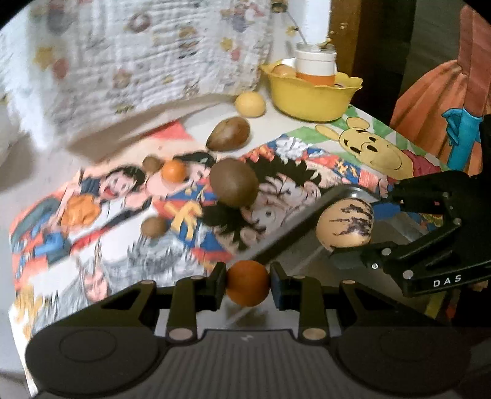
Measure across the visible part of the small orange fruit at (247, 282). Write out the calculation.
Real size ≈ 3.3 cm
Edge pixels: (247, 260), (247, 307)
Size in pixels = 307 − 260 = 47 px
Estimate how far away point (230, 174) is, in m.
0.242
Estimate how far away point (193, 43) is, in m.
0.286
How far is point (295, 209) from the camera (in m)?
0.273
